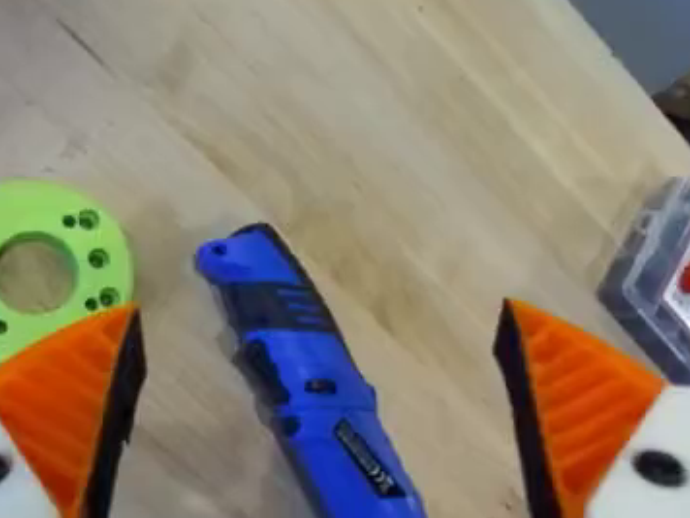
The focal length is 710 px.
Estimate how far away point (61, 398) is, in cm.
14.5
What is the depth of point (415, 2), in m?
0.475
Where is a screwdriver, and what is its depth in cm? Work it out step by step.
Pixel: (316, 400)
Edge pixels: (279, 441), (373, 391)
Size in the image = sqrt((373 - 279)^2 + (441 - 391)^2) = 106 px
True size: about 5.3 cm
Distance from the camera = focal length * true size / size in the image = 710 * 5.3 / 106 = 35.5 cm
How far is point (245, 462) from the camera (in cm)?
36.6
